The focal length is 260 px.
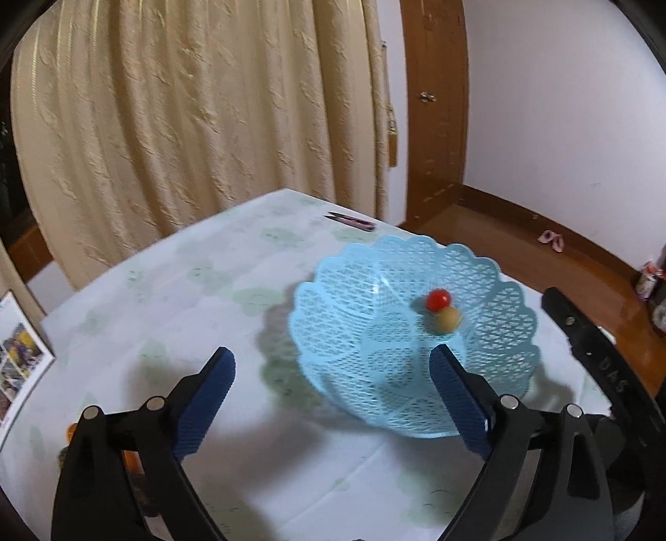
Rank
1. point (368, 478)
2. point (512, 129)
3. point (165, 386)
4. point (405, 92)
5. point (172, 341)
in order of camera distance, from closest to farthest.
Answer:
1. point (368, 478)
2. point (165, 386)
3. point (172, 341)
4. point (405, 92)
5. point (512, 129)

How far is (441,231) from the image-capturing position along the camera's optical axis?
1877 mm

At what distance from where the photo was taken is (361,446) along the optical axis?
165mm

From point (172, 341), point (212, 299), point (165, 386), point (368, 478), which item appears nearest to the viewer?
point (368, 478)

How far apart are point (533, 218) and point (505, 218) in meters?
0.291

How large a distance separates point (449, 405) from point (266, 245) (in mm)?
362

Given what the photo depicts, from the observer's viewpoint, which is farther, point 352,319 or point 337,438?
point 352,319

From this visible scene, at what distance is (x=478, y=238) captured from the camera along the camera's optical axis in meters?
1.784

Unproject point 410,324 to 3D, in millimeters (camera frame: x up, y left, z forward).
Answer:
(-54, -78, 251)

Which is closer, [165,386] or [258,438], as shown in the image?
[258,438]

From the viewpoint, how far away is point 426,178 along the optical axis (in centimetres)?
166.8

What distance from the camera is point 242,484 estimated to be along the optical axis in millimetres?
140

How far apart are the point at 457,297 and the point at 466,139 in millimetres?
2340

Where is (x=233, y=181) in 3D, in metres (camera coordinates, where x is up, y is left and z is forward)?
(0.279, 0.309, 0.742)

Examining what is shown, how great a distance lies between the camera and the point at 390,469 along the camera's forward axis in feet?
0.482

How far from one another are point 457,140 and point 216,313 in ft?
7.367

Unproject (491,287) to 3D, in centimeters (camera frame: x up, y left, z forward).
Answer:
(-1.7, -16.3, 23.4)

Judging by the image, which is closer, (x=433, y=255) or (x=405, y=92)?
(x=433, y=255)

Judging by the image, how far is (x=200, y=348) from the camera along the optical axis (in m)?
0.250

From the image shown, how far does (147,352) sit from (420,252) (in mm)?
344

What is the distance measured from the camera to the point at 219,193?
0.634m

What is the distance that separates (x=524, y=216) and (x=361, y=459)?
2.504m

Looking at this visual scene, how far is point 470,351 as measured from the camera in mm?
217
